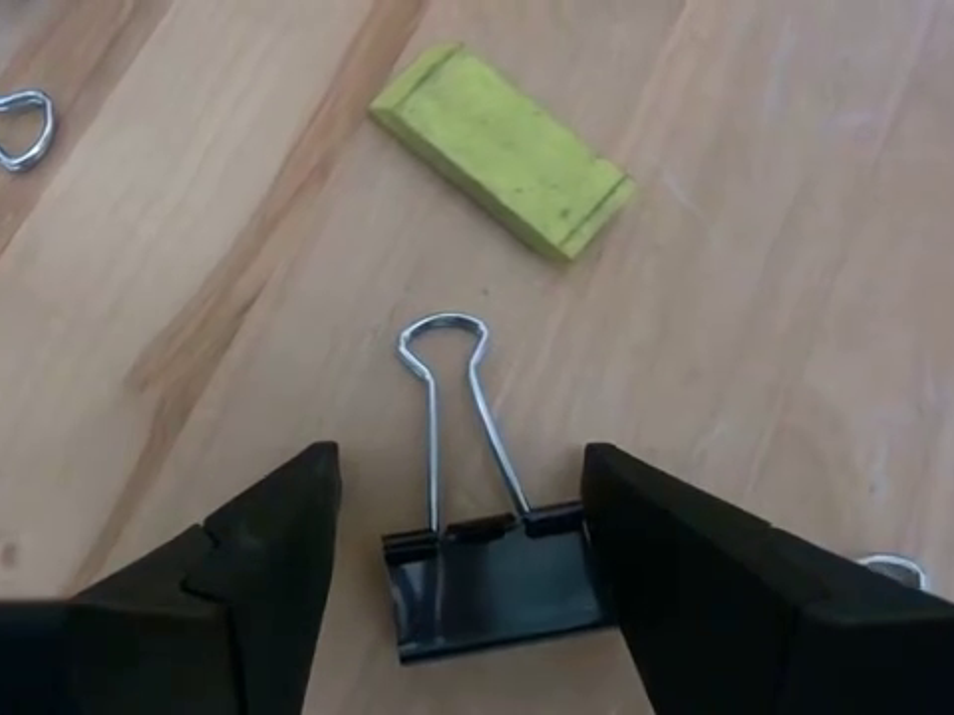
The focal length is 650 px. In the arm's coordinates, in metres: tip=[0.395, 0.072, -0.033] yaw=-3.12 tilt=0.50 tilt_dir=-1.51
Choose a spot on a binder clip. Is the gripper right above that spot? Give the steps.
Binder clip: pixel (483, 569)
Spot straight below the gripper: (458, 471)
Gap right in the picture ≈ 0.004 m
Gap up in the picture ≈ -0.015 m
Picture right, in the arm's axes = (cos(yaw), sin(yaw)) = (cos(-3.12), sin(-3.12)) = (-1.000, -0.022)
Picture up, in the arm's axes = (-sin(yaw), cos(yaw)) = (0.022, -1.000)
Move = gap right × picture right + gap up × picture up = 0.004 × (-1.000, -0.022) + (-0.015) × (0.022, -1.000) = (-0.004, 0.015) m
New position = tip + move = (0.395, 0.072) + (-0.004, 0.015) = (0.391, 0.087) m
Distance to move = √((-0.004)² + 0.015²) = 0.016 m
Lined up (within 0.02 m)? 0.016 < 0.02, so yes
